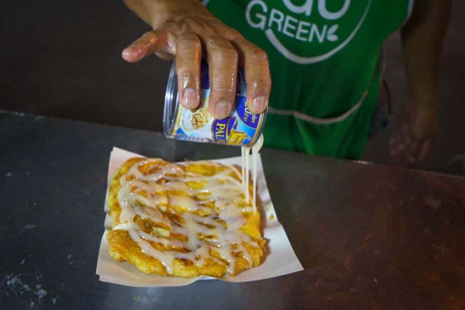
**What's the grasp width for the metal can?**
8.3 cm

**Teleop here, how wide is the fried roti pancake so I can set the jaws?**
15.3 cm or so.

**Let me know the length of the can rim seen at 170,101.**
Probably 6.4 cm.

